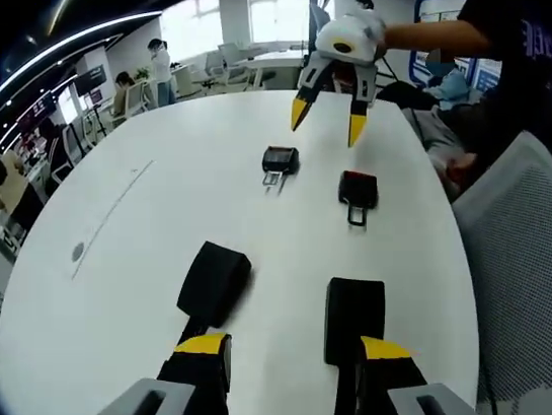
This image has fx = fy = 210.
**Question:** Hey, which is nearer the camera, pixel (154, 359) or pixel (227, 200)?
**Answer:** pixel (154, 359)

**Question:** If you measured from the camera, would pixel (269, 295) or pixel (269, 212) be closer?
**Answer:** pixel (269, 295)

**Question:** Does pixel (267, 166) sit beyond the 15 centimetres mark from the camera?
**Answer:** yep

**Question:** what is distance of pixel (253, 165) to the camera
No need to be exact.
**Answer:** approx. 35 centimetres

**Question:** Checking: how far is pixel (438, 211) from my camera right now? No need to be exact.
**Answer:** approx. 25 centimetres

